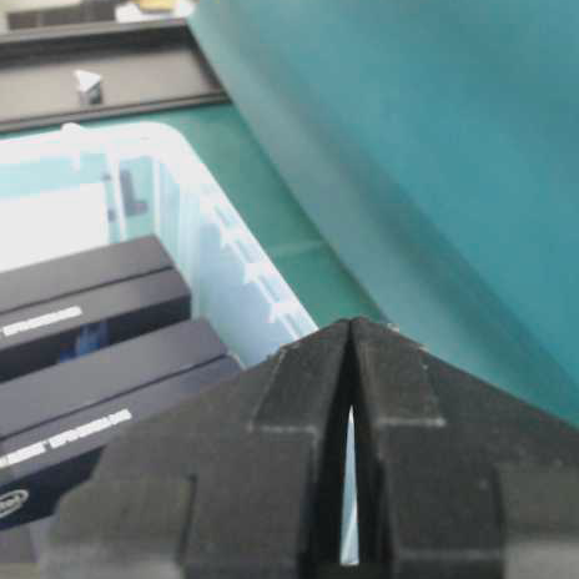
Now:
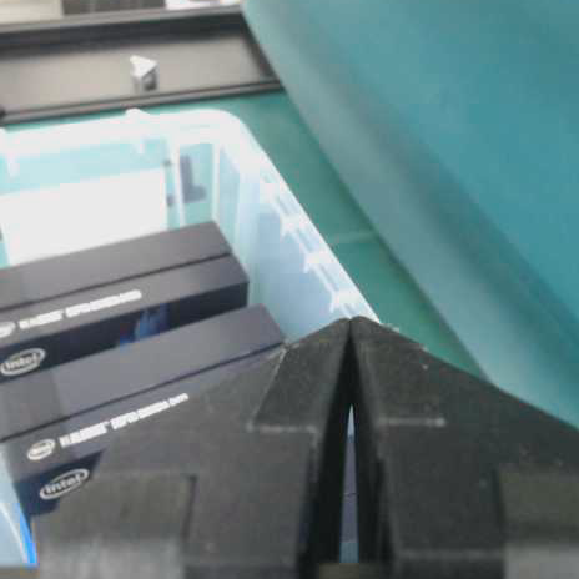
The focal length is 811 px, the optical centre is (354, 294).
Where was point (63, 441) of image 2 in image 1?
[0, 462]
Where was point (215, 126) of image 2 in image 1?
[154, 139]
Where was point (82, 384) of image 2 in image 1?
[20, 404]
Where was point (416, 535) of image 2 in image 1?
on the gripper
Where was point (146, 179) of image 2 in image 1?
[86, 194]
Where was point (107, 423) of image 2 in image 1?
[46, 443]
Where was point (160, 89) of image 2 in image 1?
[106, 103]
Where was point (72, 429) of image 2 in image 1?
[11, 450]
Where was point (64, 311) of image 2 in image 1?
[1, 330]
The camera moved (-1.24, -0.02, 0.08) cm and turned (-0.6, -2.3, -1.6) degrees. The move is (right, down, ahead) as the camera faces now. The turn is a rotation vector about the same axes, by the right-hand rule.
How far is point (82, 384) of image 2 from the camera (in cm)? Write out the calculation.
Match in image 1: (20, 404)
Lens distortion: small
Without the rotation = (20, 404) rotated by (0.6, 2.3, 1.6) degrees = (55, 385)
Disparity in x = 55 - 82 = -27 px
Pixels from centre = 55 - 354 = -299 px
Depth = (focal length * move right - pixels from centre * move ahead) / disparity = (811 * (-1.24) - (-299) * 0.08) / (-27) = (-1005.64 - (-23.92)) / (-27) = -981.72 / (-27) = 36.4 cm
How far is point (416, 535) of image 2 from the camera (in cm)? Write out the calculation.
Match in image 1: it moves with the camera, so can't triangulate
Depth: about 7.2 cm
